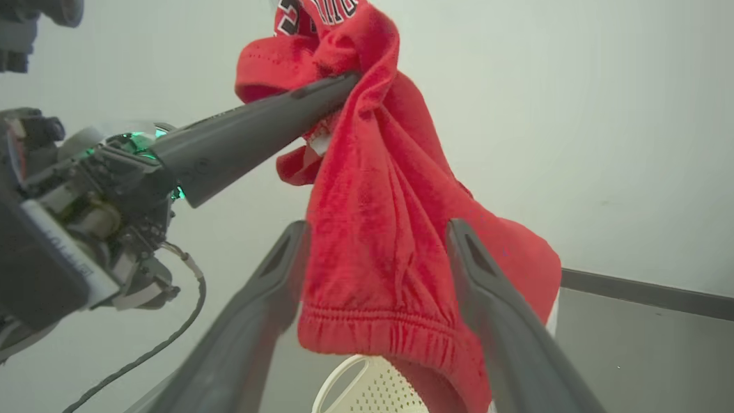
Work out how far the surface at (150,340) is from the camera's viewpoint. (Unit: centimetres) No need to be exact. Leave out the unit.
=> 65
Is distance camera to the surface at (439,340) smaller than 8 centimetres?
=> no
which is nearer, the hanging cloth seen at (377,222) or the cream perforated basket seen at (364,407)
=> hanging cloth
